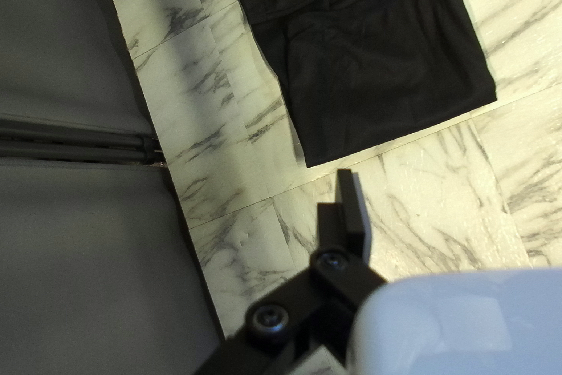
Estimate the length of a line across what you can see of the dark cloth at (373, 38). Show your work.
True size ≈ 26.9 cm
Edge pixels: (276, 75), (463, 4)
Apparent size = √((463 - 276)² + (75 - 4)²) = 200 px
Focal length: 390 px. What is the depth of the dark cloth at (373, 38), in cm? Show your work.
Depth = focal length · true size / apparent size = 390 · 26.9 / 200 = 52.5 cm
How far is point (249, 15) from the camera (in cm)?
59.4
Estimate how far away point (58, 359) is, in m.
0.402
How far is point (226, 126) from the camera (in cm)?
62.8
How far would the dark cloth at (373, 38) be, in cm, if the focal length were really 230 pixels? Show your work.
Depth = focal length · true size / apparent size = 230 · 26.9 / 200 = 30.9 cm
